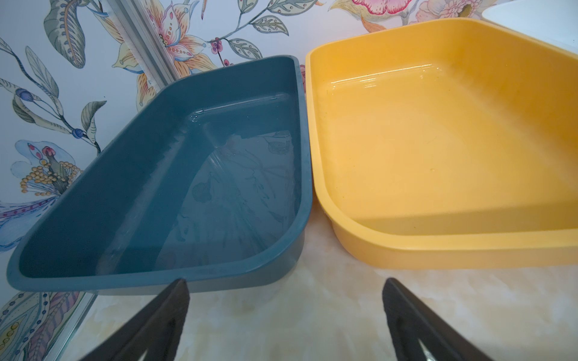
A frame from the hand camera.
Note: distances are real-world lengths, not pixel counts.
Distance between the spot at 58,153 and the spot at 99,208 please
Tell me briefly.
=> About 10.1 cm.
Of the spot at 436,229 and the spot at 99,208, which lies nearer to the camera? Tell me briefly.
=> The spot at 436,229 sits closer.
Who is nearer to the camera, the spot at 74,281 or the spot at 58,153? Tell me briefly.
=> Looks like the spot at 74,281.
